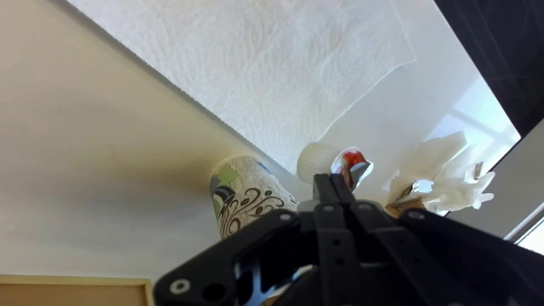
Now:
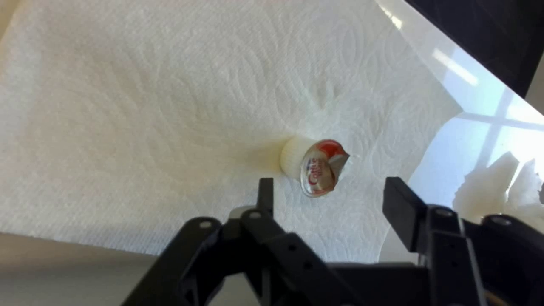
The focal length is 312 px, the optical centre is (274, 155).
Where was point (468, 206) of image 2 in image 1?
[402, 157]
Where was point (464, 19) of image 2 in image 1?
[511, 23]
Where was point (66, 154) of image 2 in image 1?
out of view
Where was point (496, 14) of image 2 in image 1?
out of view
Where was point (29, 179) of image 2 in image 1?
out of view
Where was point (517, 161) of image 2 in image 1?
[465, 142]
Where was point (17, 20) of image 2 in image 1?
out of view
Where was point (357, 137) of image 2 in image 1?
[313, 41]
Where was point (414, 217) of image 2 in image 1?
on the gripper
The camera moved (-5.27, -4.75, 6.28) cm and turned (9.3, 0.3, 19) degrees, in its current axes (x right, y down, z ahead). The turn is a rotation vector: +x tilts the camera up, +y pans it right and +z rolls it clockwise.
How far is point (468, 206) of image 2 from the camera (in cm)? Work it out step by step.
Same point in image 1: (402, 157)
Lens distortion: small
With the camera's turn undone = (402, 157) rotated by (-9.3, -0.3, -19) degrees = (403, 165)
Shift in x = 403 - 468 = -65 px
Pixels from centre = 403 - 274 = 129 px
Depth = (focal length · move right - pixels from centre · move ahead) / shift = (312 · (-5.27) - 129 · 6.28) / (-65) = (-1644.24 - 810.12) / (-65) = -2454.36 / (-65) = 37.8 cm
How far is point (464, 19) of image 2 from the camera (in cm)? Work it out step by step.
Same point in image 1: (511, 23)
Lens distortion: small
With the camera's turn undone = (511, 23) rotated by (-9.3, -0.3, -19) degrees = (448, 16)
Shift in x = 448 - 464 = -16 px
Pixels from centre = 448 - 274 = 174 px
Depth = (focal length · move right - pixels from centre · move ahead) / shift = (312 · (-5.27) - 174 · 6.28) / (-16) = (-1644.24 - 1092.72) / (-16) = -2736.96 / (-16) = 171.1 cm
